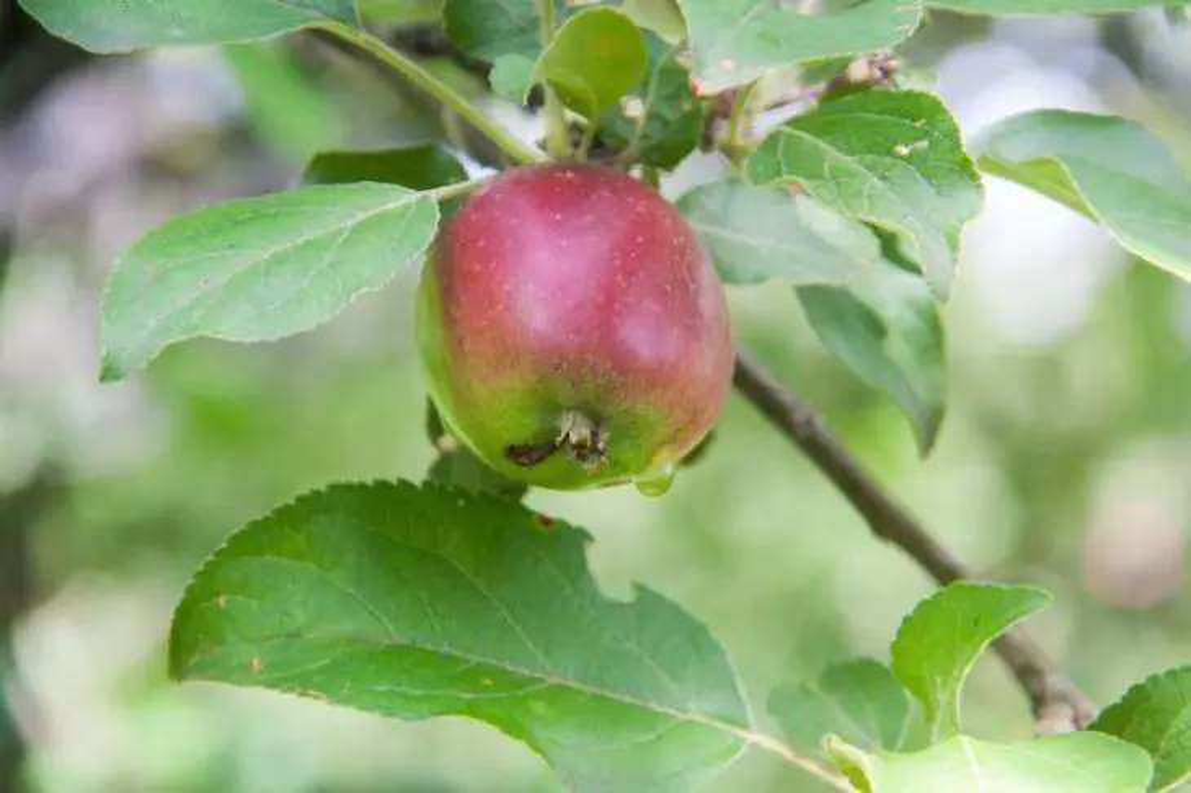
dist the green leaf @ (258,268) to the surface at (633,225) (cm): 6.9
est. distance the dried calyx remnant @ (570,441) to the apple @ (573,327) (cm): 2.1
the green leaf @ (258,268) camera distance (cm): 39.7
